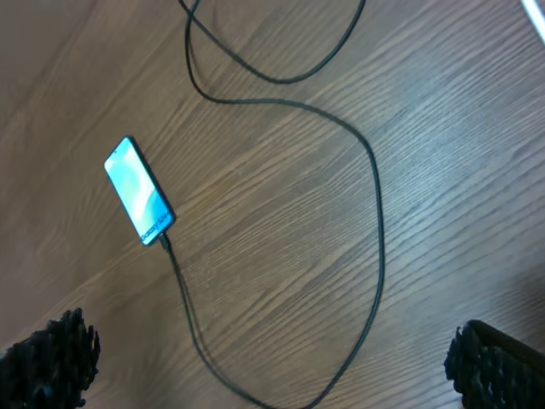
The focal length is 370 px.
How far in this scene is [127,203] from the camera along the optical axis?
0.569 metres

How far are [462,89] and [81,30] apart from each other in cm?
60.8

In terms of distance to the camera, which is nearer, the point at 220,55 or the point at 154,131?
the point at 220,55

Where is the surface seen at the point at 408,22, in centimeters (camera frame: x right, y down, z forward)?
(13.7, -18.4, 36.6)

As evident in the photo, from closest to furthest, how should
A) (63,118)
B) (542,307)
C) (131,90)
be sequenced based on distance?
1. (542,307)
2. (131,90)
3. (63,118)

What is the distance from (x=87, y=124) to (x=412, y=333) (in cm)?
58.4

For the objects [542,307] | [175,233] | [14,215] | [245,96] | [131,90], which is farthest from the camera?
[14,215]

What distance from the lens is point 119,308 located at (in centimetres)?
60.0

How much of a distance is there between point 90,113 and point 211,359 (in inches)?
17.45

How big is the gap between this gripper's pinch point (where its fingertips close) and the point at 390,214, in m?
0.312

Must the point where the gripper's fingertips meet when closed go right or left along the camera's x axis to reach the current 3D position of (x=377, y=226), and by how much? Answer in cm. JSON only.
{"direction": "right", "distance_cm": 11.0}

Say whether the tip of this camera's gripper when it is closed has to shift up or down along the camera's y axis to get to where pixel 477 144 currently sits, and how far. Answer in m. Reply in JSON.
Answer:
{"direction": "up", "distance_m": 0.091}

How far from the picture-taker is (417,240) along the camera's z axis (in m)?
0.369

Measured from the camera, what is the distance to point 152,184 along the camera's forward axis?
0.541m

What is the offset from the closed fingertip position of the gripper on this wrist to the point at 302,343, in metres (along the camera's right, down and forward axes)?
(0.034, 0.132, 0.344)

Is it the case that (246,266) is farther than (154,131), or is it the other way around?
(154,131)

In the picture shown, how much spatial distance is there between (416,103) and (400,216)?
0.114 metres

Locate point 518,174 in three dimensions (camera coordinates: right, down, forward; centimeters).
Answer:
(22.2, -2.7, 32.4)

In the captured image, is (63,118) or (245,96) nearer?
(245,96)

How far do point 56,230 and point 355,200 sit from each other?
1.854 ft

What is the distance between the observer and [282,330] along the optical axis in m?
0.452

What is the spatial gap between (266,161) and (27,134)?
1.781 ft

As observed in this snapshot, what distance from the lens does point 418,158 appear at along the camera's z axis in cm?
36.6

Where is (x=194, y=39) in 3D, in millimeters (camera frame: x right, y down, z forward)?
(-106, -226, 504)

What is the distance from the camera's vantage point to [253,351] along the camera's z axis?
475 mm

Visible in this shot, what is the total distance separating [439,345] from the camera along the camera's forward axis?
36.3cm

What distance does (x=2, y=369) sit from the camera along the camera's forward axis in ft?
0.219
